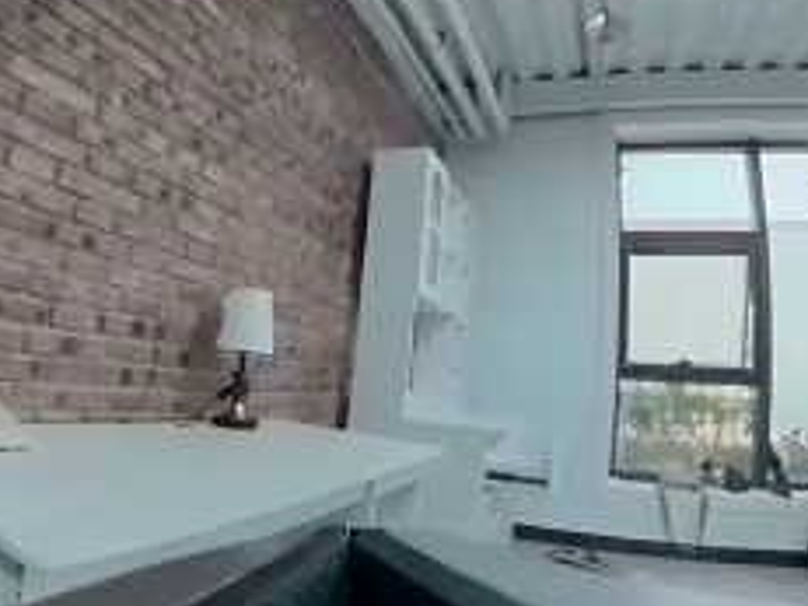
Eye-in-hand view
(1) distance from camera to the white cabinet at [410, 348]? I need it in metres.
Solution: 2.115
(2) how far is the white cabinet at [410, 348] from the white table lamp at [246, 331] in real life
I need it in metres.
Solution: 0.908
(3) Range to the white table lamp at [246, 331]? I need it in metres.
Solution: 1.399
